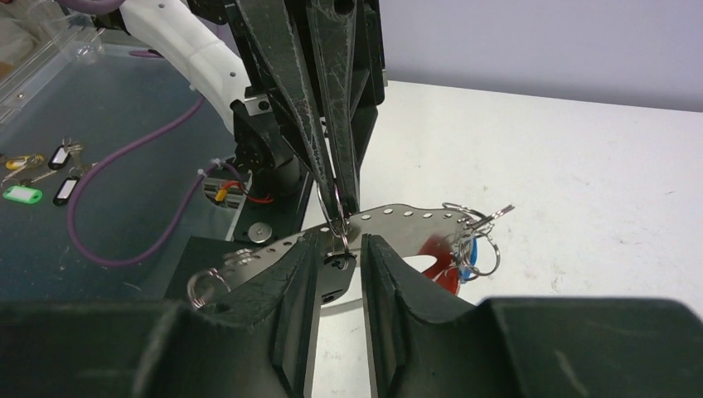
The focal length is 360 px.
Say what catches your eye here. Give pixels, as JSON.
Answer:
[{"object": "blue key", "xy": [467, 249]}, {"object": "keyring", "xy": [345, 242]}, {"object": "red key", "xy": [433, 253]}]

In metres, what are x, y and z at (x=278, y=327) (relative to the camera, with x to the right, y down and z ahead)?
(-0.014, 0.025, 0.070)

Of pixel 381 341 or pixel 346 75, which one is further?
pixel 346 75

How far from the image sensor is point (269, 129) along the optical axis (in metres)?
0.379

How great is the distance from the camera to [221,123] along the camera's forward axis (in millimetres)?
575

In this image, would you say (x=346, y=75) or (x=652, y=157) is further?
(x=652, y=157)

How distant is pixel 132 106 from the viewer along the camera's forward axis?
59.6 cm

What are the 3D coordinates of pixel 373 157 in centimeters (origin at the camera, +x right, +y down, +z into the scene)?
(3.7, -6.2, 54.5)

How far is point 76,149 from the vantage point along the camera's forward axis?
1.751ft

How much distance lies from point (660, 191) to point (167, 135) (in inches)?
29.20

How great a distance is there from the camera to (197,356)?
4.0 cm

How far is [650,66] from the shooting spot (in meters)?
0.587

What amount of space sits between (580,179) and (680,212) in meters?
0.132

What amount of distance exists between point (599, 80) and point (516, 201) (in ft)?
1.037

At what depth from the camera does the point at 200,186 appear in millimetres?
501

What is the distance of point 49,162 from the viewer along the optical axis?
0.514 meters

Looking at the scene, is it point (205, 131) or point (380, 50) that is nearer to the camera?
point (380, 50)

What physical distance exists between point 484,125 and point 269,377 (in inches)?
23.51
